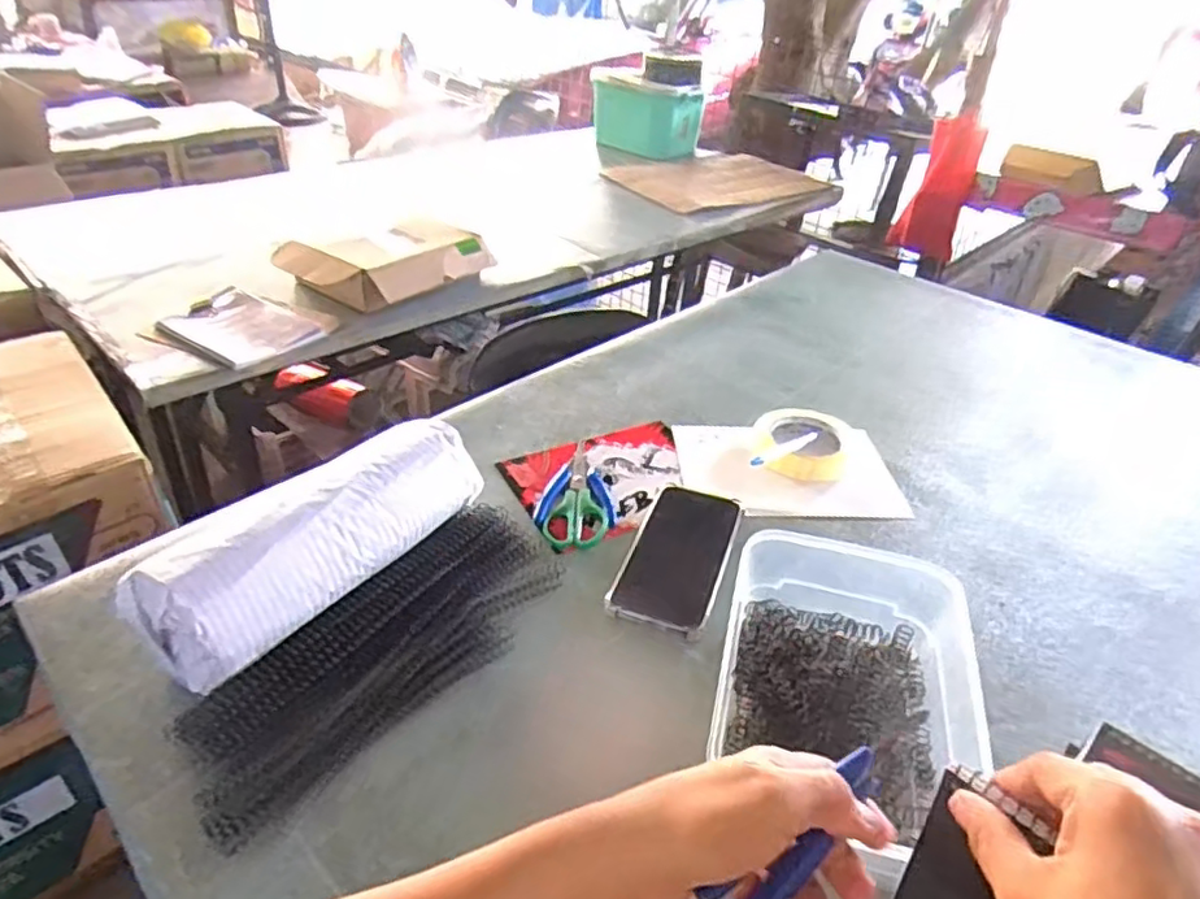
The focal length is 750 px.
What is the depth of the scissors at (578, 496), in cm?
71.7
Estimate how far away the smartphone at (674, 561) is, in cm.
64.6
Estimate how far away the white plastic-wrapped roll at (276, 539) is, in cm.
56.8
